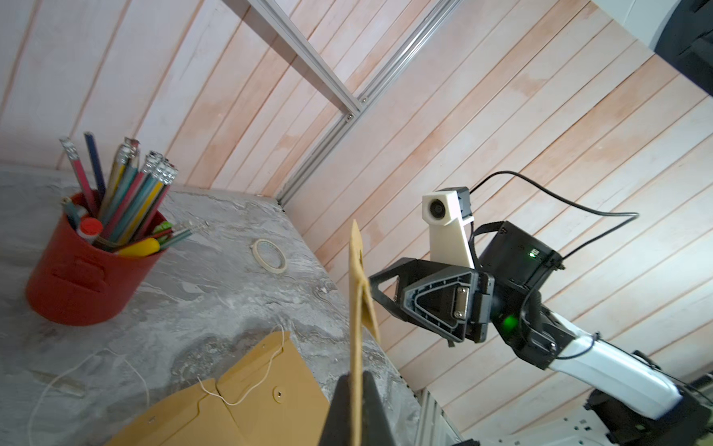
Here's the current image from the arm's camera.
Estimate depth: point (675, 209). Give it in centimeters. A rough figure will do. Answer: About 61 cm from the camera.
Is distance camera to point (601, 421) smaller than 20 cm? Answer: No
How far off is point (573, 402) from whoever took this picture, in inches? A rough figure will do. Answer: Maybe 27 in.
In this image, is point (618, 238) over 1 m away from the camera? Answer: No
